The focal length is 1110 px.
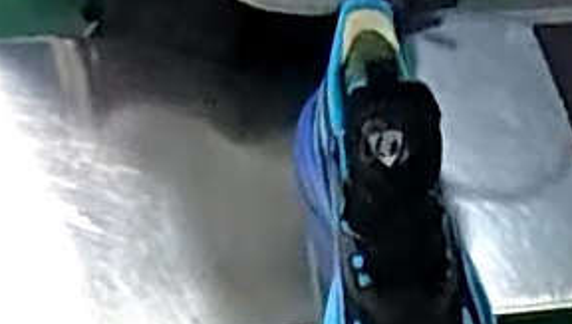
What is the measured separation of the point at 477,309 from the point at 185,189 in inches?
11.21

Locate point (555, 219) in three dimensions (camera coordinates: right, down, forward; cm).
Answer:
(16.9, 3.6, 69.6)

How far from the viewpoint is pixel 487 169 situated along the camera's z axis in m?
0.72

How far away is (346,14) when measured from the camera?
63.0cm

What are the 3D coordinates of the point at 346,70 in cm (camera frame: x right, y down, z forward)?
(3.4, -5.1, 62.2)

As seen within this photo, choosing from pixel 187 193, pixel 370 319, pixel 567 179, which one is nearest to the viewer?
pixel 370 319

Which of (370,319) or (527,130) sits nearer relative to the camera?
(370,319)

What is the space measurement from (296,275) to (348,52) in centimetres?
24.6

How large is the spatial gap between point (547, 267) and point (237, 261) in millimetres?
238

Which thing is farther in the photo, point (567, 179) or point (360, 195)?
point (567, 179)

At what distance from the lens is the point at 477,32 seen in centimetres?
75.9

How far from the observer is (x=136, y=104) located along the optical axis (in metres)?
0.84

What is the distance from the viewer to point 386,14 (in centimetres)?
63.0

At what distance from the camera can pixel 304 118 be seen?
2.231 ft

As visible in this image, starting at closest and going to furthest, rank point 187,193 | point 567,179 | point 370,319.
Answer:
point 370,319, point 567,179, point 187,193

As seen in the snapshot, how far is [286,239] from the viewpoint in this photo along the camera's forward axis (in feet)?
2.73

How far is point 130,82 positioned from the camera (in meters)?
0.84

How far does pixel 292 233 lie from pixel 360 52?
9.83 inches

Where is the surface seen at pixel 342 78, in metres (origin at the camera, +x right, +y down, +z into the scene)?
(0.032, -0.047, 0.623)

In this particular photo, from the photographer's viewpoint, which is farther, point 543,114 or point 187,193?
point 187,193

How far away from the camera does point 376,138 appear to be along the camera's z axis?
55.3 cm

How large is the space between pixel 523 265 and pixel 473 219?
0.146 ft

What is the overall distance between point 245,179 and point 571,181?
0.25 metres
